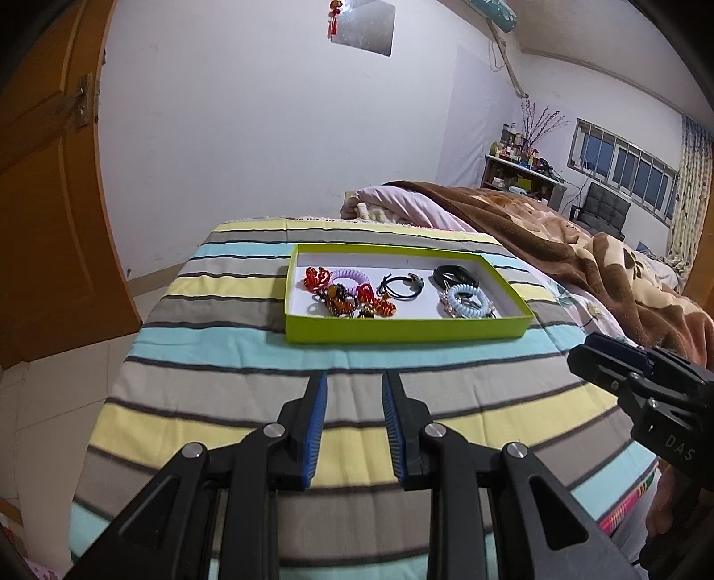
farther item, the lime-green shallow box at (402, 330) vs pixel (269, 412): the lime-green shallow box at (402, 330)
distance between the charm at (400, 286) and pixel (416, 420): 271 millimeters
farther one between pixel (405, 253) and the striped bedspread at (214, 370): pixel (405, 253)
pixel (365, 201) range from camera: 796 millimeters
